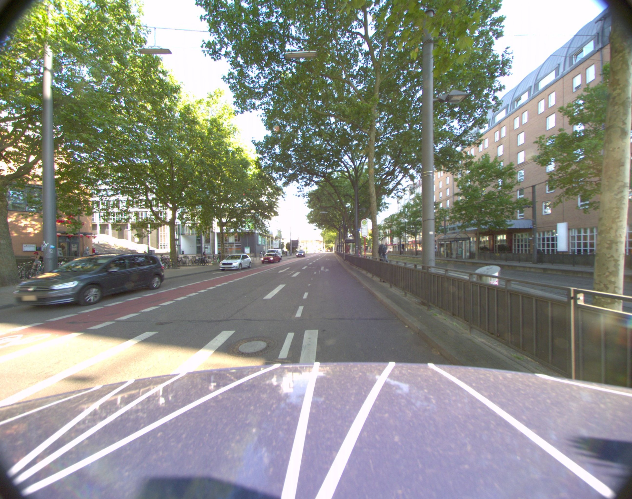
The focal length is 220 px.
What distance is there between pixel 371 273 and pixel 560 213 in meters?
32.9

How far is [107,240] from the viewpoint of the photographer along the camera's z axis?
54.8 metres

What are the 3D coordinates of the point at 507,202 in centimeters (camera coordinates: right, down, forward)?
(1894, -495, 2207)

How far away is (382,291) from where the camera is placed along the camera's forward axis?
7833 mm

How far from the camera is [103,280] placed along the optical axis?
297 inches

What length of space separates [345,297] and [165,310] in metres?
5.69

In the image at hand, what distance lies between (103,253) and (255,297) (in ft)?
170

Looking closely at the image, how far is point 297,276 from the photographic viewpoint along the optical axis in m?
14.1

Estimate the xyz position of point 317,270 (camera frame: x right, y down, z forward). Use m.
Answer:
(0.05, 1.50, 18.15)

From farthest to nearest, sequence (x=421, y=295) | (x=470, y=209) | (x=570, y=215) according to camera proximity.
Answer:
(x=570, y=215)
(x=470, y=209)
(x=421, y=295)

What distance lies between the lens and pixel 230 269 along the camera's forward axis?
62.8 feet

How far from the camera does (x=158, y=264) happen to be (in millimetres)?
10158

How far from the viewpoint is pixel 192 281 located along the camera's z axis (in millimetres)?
13537

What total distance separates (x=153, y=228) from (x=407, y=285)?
101 feet

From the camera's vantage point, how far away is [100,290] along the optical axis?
24.4 ft

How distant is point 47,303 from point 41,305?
0.16 m

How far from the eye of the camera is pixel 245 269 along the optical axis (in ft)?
68.9

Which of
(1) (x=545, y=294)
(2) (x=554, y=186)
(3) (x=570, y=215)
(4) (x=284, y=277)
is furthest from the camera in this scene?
(3) (x=570, y=215)

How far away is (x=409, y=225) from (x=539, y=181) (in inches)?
754

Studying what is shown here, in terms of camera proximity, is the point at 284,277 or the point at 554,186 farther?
the point at 554,186

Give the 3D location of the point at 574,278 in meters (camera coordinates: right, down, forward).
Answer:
(13.91, 1.42, 11.99)

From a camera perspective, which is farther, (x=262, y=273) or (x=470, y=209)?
(x=470, y=209)

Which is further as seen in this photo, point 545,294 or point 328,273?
point 328,273
